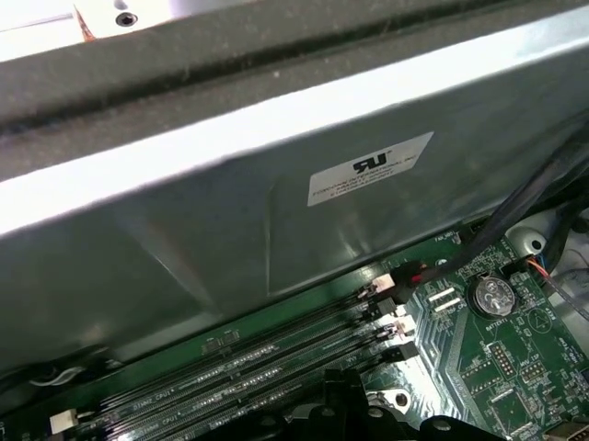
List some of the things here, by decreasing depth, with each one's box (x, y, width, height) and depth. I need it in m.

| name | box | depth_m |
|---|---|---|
| black cable bundle | [542, 192, 47, 82] | 0.209 |
| green motherboard | [0, 232, 589, 209] | 0.173 |
| black cable bundle | [422, 124, 167, 159] | 0.112 |
| gray metal panel | [0, 8, 589, 360] | 0.036 |
| gray metal panel | [0, 0, 589, 180] | 0.035 |

